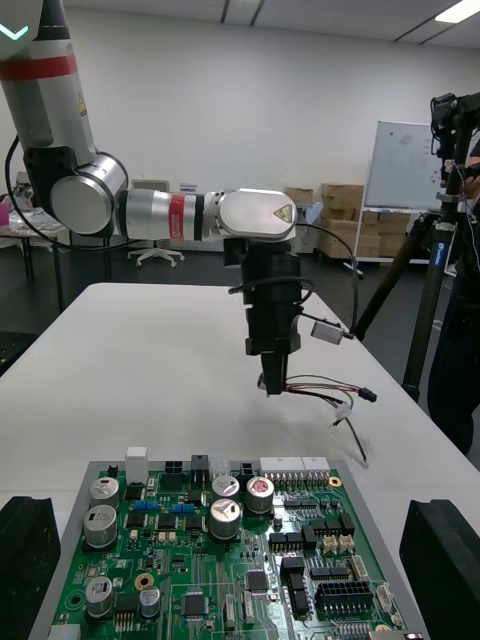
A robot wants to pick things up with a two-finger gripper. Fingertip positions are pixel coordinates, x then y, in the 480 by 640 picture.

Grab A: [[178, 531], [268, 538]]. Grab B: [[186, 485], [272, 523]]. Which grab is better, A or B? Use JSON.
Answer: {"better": "A", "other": "blocked"}

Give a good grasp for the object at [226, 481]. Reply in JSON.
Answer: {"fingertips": [[212, 558], [241, 475]]}

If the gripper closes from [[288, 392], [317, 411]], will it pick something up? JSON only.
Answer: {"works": true}

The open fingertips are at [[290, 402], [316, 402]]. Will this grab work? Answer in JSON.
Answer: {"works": false, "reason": "too_narrow"}

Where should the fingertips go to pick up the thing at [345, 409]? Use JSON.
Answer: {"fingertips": [[298, 408], [308, 396]]}

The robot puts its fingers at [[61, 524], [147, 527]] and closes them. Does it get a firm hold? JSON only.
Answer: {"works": true}

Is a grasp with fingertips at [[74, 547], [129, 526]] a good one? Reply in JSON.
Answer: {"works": true}

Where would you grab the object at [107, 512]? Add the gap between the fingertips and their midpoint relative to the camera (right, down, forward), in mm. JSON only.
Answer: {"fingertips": [[66, 530], [137, 536]], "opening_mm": 41, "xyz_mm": [-76, 123, 225]}

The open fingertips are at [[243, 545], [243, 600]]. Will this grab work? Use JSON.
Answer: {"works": false, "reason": "misses"}

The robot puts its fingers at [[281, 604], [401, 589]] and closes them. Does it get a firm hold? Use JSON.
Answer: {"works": true}

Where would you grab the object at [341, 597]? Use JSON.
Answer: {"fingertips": [[334, 567], [353, 630]]}

